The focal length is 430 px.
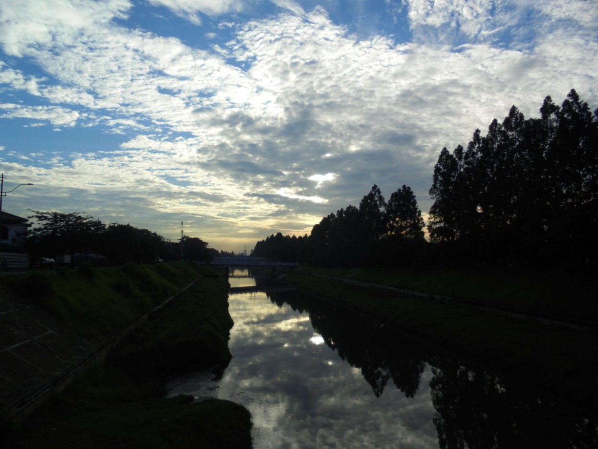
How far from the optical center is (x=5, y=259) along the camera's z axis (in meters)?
31.4

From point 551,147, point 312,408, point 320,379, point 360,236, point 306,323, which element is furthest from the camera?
point 360,236

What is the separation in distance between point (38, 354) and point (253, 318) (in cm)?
2912

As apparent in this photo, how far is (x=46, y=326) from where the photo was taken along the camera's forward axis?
16734mm

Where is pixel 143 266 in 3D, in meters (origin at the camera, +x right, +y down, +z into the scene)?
(-14.02, 3.78, 39.22)

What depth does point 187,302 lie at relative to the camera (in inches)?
1485

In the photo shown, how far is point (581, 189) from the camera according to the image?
2561 cm

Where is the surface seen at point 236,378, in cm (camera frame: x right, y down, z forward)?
(-290, 712, 2003)

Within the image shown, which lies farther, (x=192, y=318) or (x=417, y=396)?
(x=192, y=318)

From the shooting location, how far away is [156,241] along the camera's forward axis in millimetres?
74438

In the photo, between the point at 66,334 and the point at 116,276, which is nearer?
the point at 66,334

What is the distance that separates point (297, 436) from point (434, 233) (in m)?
35.6

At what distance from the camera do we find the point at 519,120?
35375 mm

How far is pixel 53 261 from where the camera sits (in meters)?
43.5

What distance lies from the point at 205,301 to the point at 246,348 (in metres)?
12.8

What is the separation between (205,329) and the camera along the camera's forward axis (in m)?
23.4

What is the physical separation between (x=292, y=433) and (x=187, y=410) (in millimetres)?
3782

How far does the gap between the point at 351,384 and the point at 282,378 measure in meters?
3.30

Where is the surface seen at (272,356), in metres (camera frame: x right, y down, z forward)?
(-1.53, 7.74, 25.41)

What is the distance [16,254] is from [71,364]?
30599 millimetres

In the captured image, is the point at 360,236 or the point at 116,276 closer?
the point at 116,276

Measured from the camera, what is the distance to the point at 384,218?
67.3m

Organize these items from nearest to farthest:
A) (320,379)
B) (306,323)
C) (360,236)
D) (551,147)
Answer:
(320,379) < (551,147) < (306,323) < (360,236)
